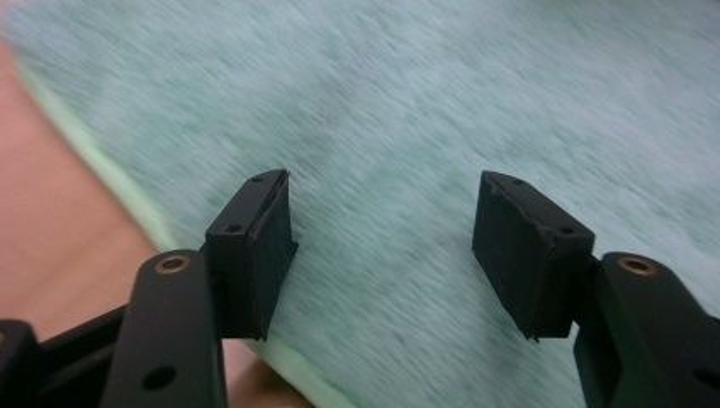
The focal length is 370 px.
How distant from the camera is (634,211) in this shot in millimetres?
107

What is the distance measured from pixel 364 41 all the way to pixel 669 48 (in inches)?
4.75

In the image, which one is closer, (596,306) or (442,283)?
(596,306)

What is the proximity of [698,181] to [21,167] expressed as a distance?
0.213 meters

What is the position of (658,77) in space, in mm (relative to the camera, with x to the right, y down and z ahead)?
(112, -47, 136)

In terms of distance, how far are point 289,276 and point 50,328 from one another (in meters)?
0.065

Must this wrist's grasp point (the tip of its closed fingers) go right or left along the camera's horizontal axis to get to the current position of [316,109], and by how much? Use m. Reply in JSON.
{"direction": "left", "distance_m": 0.024}

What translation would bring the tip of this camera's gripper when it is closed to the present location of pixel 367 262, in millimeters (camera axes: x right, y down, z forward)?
(-8, 9, -15)

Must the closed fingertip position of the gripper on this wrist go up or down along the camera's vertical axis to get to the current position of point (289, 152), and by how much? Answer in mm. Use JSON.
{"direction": "up", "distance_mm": 22}

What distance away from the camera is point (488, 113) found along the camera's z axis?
0.121 metres

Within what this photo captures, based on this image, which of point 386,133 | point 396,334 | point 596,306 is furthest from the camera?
point 386,133

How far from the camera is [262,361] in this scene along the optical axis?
0.285 feet

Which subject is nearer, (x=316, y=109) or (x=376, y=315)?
(x=376, y=315)

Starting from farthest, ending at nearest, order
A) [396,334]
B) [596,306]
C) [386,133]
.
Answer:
[386,133]
[396,334]
[596,306]

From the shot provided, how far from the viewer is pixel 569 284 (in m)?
0.069

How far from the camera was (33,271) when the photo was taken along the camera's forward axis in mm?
102

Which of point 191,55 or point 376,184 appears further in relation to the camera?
point 191,55

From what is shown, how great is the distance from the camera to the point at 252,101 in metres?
0.121

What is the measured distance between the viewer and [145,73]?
5.02 inches

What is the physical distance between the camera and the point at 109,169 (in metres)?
0.117

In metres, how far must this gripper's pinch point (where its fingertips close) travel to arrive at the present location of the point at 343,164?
0.024

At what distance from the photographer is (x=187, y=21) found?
142mm

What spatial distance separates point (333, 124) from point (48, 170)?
9.2 cm

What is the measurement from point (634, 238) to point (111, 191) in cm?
15.7

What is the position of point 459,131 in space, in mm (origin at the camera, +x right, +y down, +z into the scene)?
(32, -23, 117)

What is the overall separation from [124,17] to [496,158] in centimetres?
14.9

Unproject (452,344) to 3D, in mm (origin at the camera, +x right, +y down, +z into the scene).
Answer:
(23, 34, 89)
